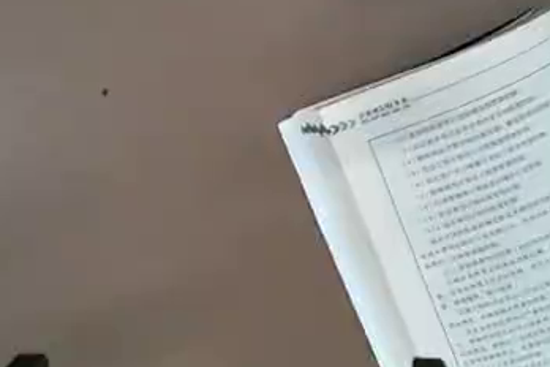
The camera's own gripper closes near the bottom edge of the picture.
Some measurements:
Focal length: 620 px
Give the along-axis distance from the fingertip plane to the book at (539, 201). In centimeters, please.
16.5 centimeters
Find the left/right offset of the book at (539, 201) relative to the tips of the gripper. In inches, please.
5.8 inches right
